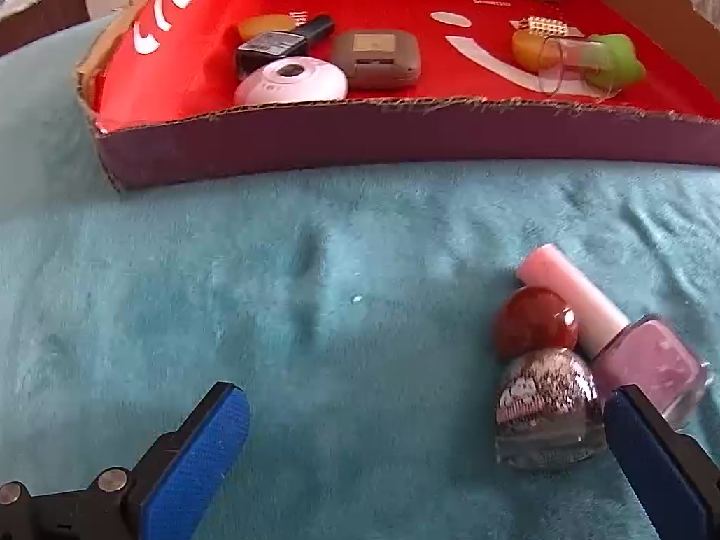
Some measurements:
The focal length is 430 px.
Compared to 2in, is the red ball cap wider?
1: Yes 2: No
2
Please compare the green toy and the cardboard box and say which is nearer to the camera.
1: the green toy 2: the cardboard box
2
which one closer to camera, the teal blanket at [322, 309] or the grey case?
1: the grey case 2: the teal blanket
2
